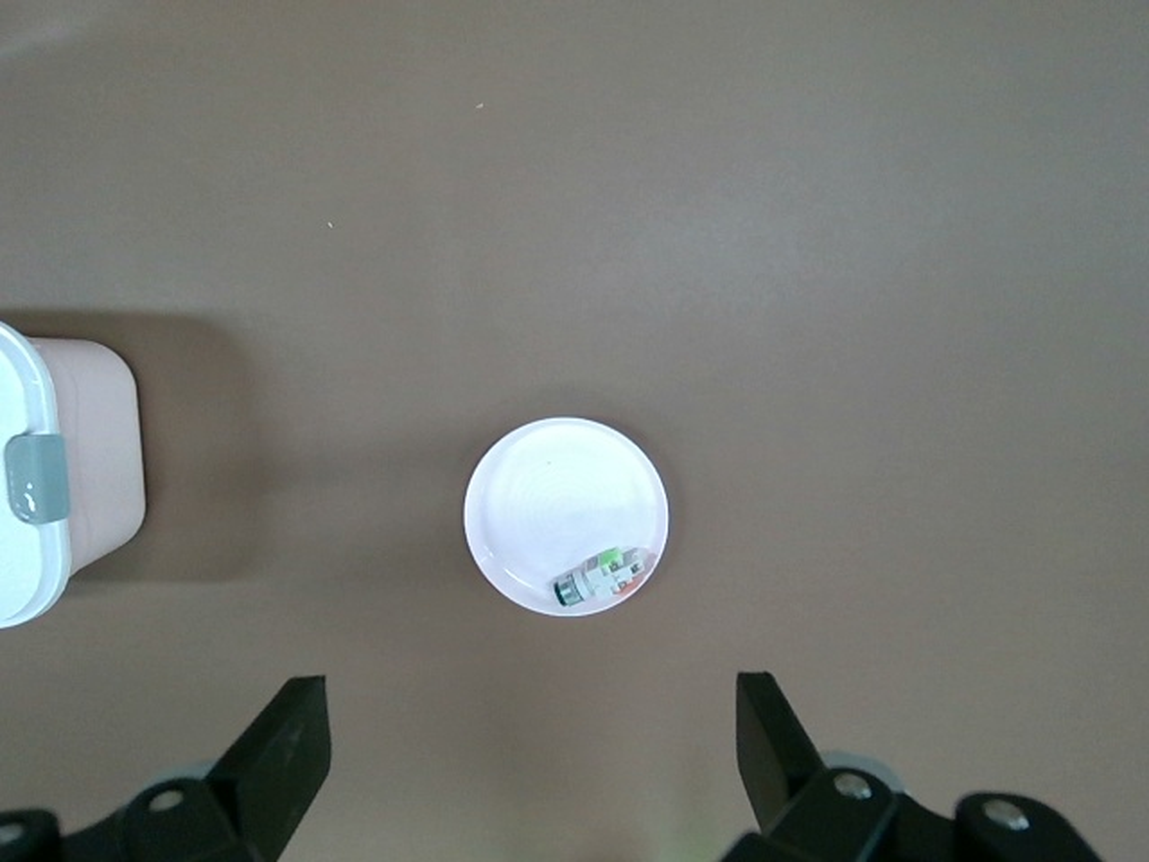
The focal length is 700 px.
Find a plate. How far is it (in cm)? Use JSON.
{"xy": [564, 492], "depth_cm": 63.7}
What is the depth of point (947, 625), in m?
0.64
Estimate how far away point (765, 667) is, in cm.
65.5
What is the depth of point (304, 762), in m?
0.14
